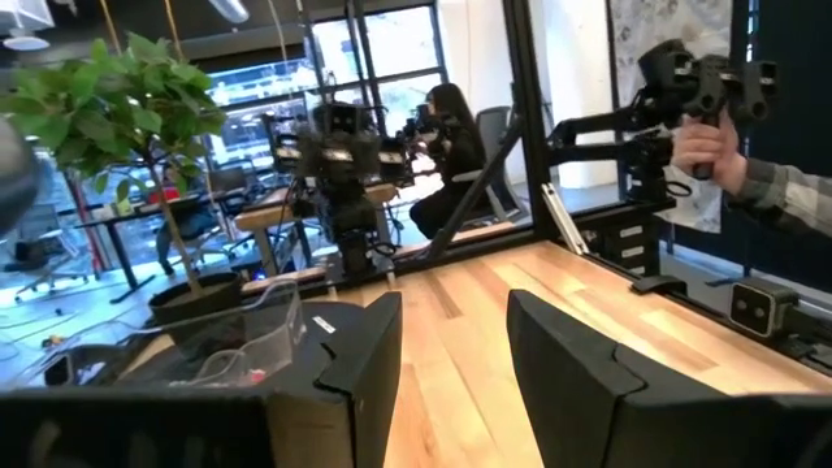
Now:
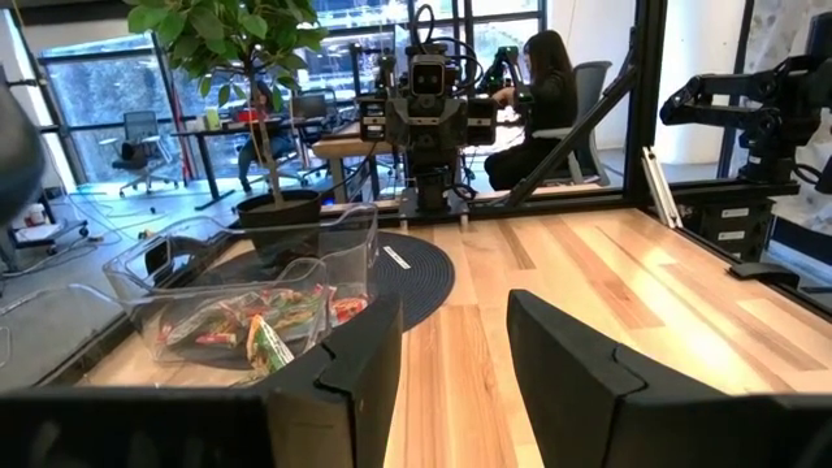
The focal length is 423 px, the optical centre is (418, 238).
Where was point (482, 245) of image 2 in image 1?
[411, 299]
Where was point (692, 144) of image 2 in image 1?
[593, 168]
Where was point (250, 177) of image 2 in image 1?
[171, 259]
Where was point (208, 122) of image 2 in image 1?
[117, 208]
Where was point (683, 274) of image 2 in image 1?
[593, 298]
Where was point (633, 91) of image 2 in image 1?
[524, 136]
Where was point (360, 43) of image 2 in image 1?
[274, 111]
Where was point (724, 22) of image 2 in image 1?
[597, 63]
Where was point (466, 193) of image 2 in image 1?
[388, 250]
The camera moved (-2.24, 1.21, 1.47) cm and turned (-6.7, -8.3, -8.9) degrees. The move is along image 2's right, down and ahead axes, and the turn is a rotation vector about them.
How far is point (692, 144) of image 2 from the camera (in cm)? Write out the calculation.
In image 1: (593, 168)
Lens distortion: small
Corrected for the turn = (593, 168) rotated by (6.7, 8.3, 8.9) degrees = (689, 145)
Disparity in x = 689 - 692 = -3 px, too small to triangulate
Depth ≈ 357.7 cm
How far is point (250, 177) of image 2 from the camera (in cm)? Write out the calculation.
In image 1: (171, 259)
Lens distortion: small
Corrected for the turn = (171, 259) rotated by (6.7, 8.3, 8.9) degrees = (249, 178)
Disparity in x = 249 - 250 = -1 px, too small to triangulate
Depth ≈ 459.8 cm
